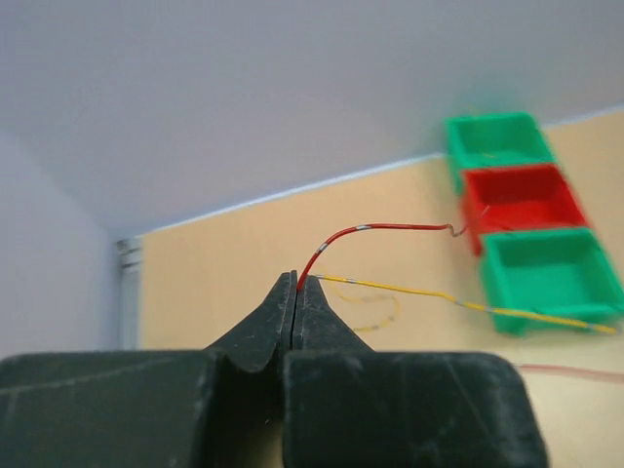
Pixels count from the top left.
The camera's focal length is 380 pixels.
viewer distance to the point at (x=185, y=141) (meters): 0.550
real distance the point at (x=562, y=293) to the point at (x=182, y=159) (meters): 0.584
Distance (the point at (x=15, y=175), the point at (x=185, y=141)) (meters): 0.210
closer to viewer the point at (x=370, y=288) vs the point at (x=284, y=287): point at (x=284, y=287)
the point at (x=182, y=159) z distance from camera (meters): 0.574
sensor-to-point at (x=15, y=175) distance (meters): 0.458
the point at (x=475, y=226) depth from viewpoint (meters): 0.551
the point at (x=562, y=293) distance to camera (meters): 0.532
